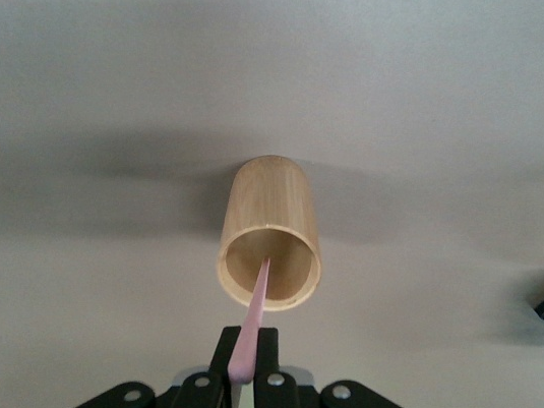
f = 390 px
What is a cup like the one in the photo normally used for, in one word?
Drinking

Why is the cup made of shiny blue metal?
It isn't; it's light brown wood.

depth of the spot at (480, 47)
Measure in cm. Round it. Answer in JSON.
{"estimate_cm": 32}

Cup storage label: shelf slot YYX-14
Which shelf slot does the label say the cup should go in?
The cup should go in shelf slot YYX-14.

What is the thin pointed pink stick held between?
The pink stick is held between the black gripper fingers.

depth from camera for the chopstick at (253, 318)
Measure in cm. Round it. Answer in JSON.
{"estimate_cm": 16}

